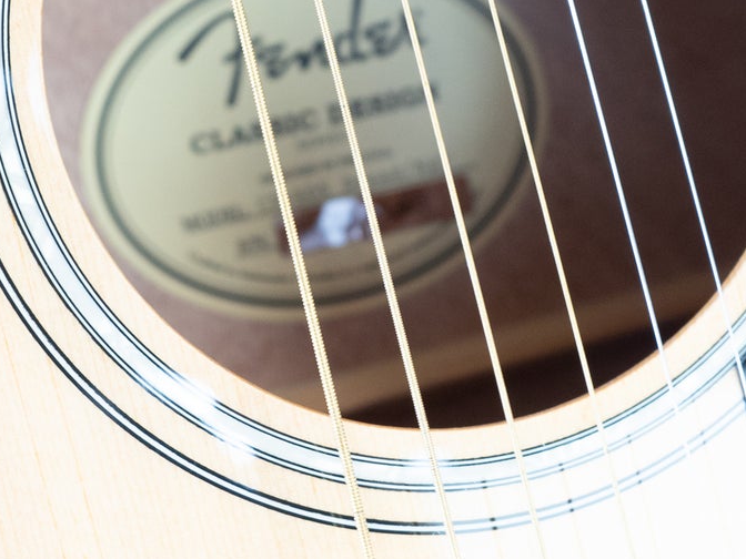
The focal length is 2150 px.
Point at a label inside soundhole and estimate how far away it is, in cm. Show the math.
Location: (218, 146)
Edge pixels: (90, 189), (536, 70)
Span in the image = √((536 − 90)² + (189 − 70)²) = 462 px
Physical span ≈ 6.8 cm
Depth = focal length × physical span ÷ span in the image = 2150 × 6.8 ÷ 462 = 31.6 cm
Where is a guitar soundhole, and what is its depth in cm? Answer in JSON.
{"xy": [199, 99], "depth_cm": 31.5}
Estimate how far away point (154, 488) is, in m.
0.227
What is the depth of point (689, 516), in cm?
23.4
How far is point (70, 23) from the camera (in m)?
0.315
